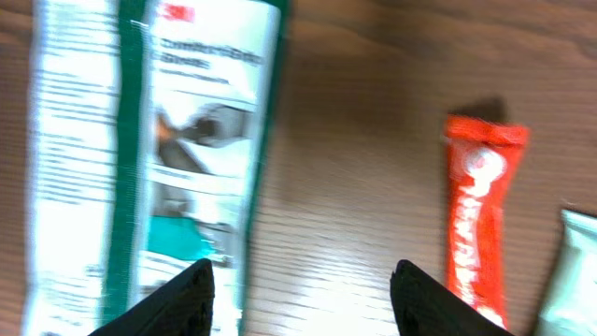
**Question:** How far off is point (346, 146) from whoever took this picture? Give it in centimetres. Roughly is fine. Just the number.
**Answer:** 16

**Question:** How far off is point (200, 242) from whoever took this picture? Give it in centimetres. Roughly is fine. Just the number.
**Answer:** 17

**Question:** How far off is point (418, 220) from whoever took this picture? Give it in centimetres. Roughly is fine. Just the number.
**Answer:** 16

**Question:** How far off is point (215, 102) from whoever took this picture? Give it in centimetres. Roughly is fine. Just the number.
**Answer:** 16

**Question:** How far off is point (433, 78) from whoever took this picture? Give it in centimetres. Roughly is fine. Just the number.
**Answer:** 15

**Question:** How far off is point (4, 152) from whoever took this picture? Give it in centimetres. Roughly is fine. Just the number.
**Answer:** 19

